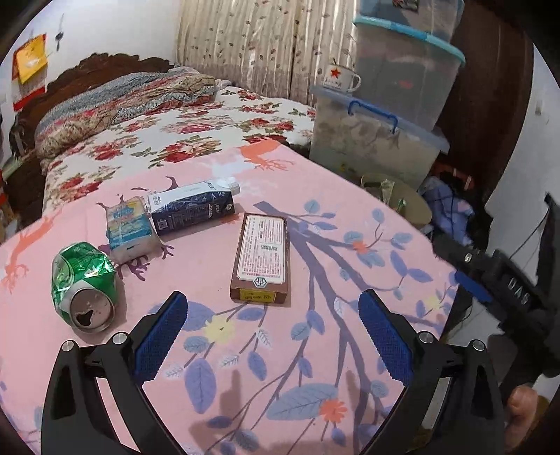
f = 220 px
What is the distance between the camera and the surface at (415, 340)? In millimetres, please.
63 mm.
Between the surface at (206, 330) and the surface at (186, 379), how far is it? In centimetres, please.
5.6 cm.
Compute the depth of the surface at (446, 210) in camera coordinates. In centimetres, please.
67.0 cm.
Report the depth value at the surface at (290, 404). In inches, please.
6.0 in.
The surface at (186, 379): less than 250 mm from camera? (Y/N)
Y.
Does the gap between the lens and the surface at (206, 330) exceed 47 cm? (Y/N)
N.
